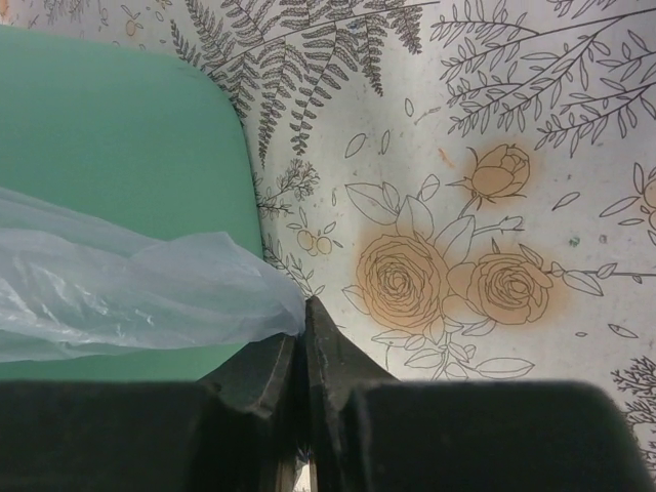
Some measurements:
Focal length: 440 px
Report the depth value at the spot at <14, 92>. -> 129 millimetres
Estimate the camera's range to the spot at <654, 236>. -> 130 millimetres
Give the pixel coordinates of the bag. -> <173, 282>
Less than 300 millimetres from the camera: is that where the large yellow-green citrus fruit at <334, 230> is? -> no large yellow-green citrus fruit in this image
